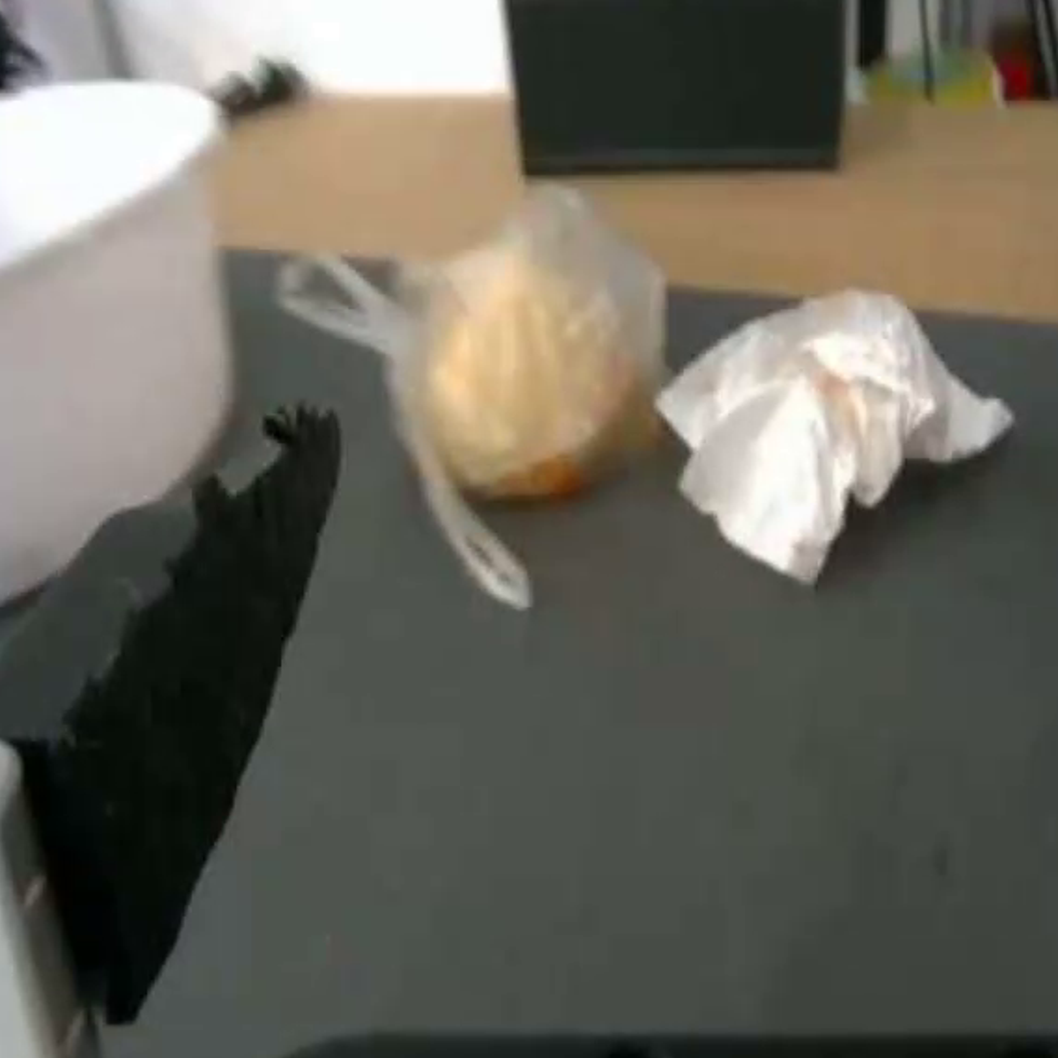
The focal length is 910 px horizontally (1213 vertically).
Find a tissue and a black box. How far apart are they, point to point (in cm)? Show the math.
Tissue: pixel (803, 412), depth ≈ 28.5 cm
Black box: pixel (667, 49), depth ≈ 53.2 cm
Offset across the image ≈ 17.1 cm
Depth offset = 53.2 - 28.5 = 24.7 cm
Total distance = sqrt(offset across the image^2 + depth offset^2) = sqrt(17.1^2 + 24.7^2) = 30.0 cm
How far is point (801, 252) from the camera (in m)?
0.465
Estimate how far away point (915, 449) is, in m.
0.286
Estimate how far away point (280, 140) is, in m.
0.722
